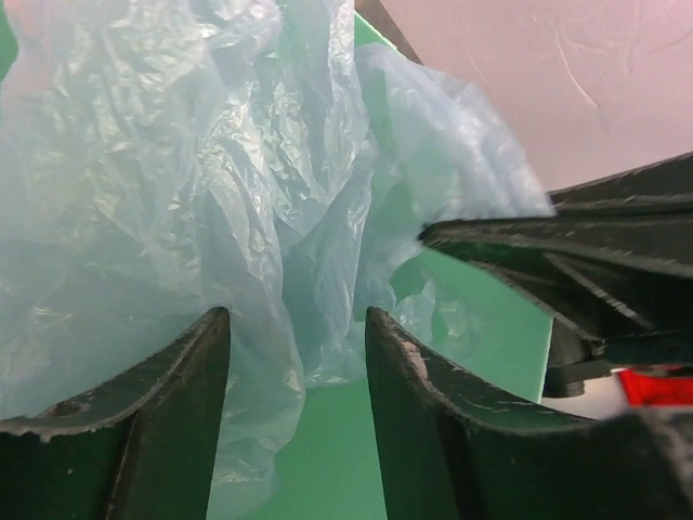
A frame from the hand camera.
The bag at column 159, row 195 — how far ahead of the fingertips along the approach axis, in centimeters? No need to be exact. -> 2
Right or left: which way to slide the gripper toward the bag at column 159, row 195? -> left
